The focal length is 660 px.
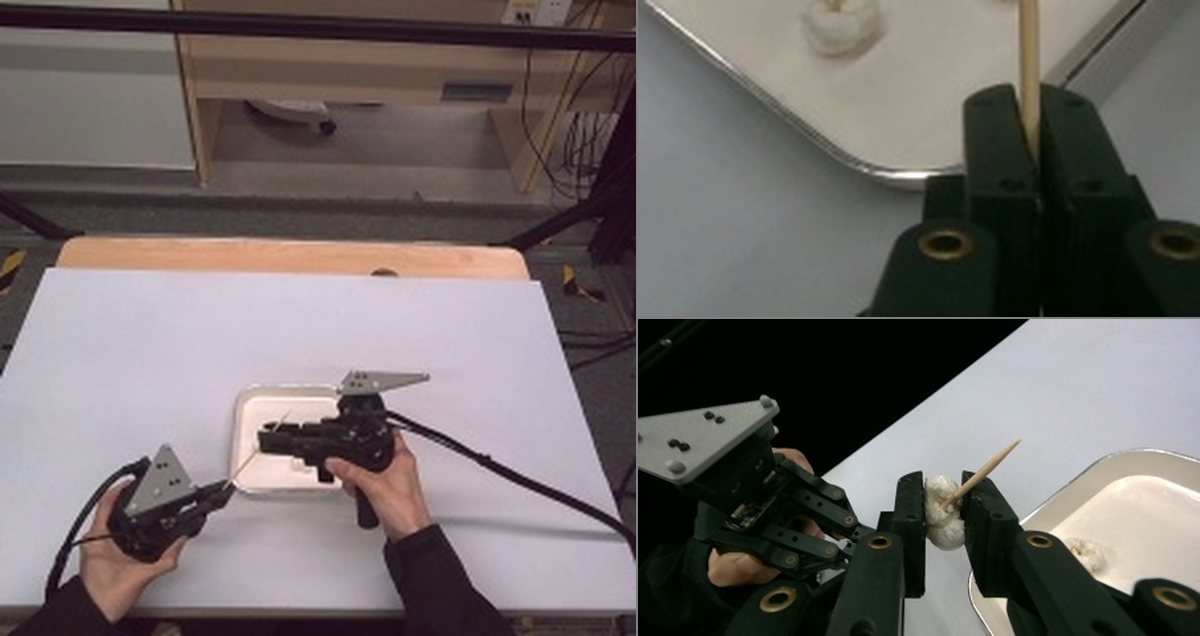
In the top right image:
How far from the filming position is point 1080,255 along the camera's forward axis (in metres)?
0.07

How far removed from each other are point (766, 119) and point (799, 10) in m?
0.04

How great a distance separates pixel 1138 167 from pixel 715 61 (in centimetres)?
11.2

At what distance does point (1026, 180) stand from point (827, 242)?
0.302ft

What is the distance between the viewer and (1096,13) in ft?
0.64

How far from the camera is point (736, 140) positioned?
178 mm

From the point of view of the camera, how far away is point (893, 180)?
0.493 feet

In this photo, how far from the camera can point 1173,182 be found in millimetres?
164

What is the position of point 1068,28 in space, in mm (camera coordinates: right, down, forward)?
(45, -39, 192)

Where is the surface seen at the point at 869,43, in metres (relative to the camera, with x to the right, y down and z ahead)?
(-0.014, -0.034, 0.191)

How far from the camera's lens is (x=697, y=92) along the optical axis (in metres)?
0.19

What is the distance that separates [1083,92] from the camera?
7.11 inches

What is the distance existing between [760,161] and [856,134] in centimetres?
2.6

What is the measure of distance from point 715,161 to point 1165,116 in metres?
0.12

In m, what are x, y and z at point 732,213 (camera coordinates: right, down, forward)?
(-0.046, 0.013, 0.166)

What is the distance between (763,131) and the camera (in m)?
0.18

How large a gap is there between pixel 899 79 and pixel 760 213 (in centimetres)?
5.2

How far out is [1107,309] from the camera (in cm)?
7.1
